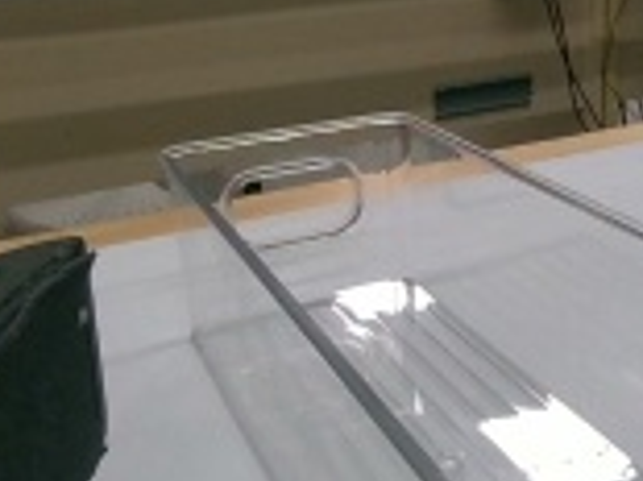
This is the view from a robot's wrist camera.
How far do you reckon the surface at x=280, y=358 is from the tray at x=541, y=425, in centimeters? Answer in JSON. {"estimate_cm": 9.9}
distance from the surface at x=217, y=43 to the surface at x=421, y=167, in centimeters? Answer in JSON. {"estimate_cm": 120.4}
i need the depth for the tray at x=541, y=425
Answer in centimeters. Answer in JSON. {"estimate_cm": 27.6}
